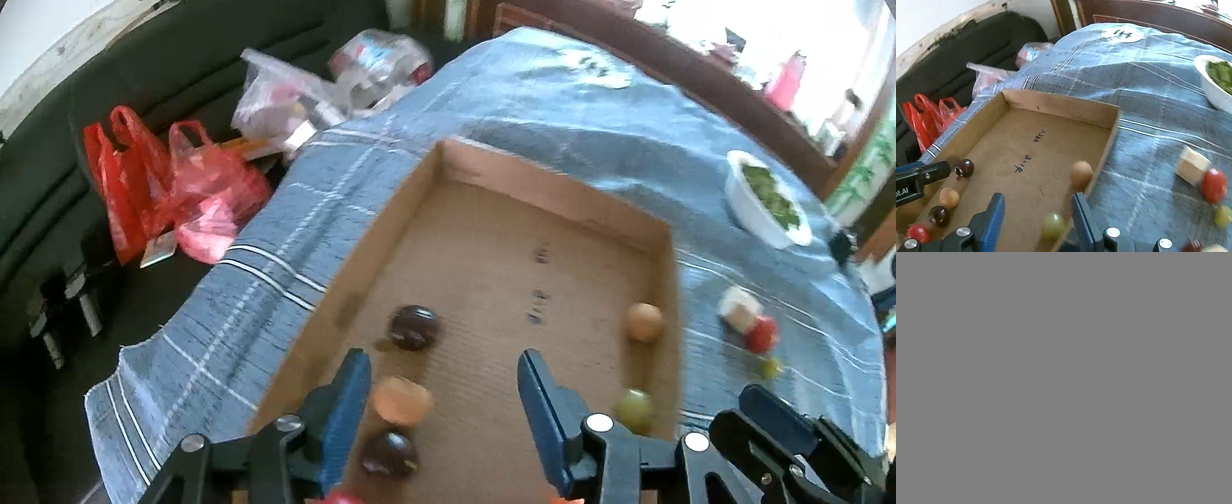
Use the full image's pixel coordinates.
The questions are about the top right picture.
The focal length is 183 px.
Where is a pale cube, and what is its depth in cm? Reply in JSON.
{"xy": [1191, 166], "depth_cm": 13.0}
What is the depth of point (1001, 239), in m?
0.170
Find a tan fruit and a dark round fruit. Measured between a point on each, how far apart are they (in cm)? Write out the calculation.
Tan fruit: pixel (1081, 173), depth ~ 17.0 cm
Dark round fruit: pixel (963, 168), depth ~ 22.3 cm
Offset across the image ~ 13.6 cm
Depth offset = 22.3 - 17.0 = 5.3 cm
Distance = sqrt(offset across the image**2 + depth offset**2) = sqrt(13.6**2 + 5.3**2) = 14.6 cm
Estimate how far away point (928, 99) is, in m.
0.871
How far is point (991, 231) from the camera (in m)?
0.080
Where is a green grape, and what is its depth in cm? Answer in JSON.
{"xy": [1052, 225], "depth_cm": 15.0}
